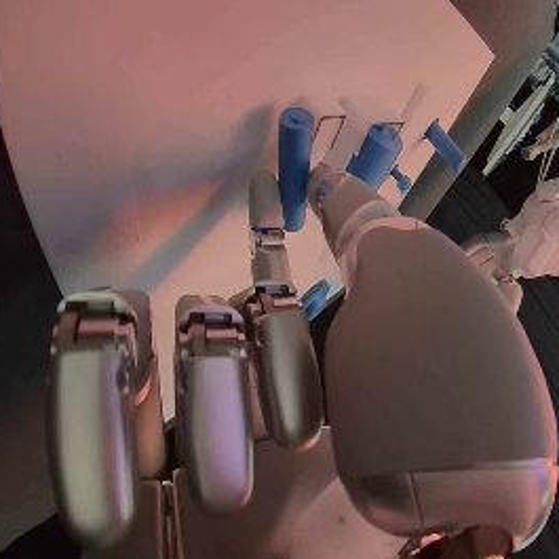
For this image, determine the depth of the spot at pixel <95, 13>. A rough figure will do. I'd estimate 0.05 m.
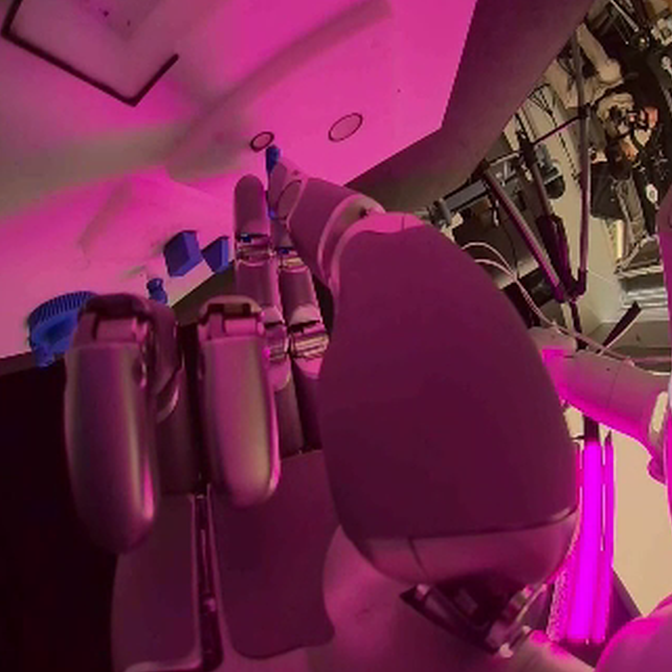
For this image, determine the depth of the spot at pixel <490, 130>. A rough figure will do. I'd estimate 0.29 m.
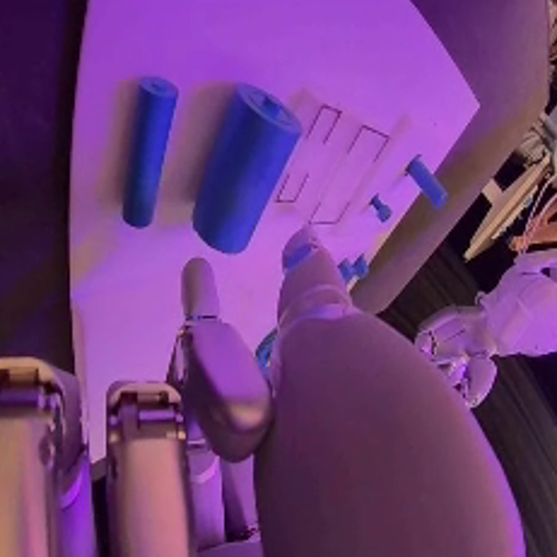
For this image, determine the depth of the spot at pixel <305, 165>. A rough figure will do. I'd estimate 0.18 m.
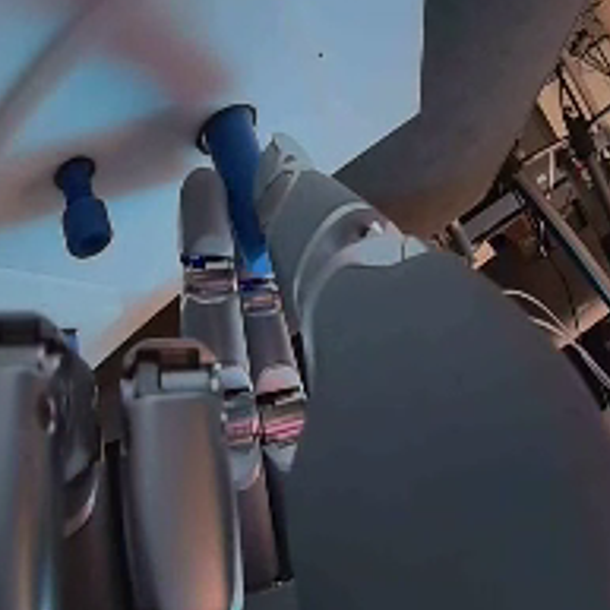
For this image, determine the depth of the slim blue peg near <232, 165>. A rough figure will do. I'd estimate 0.13 m.
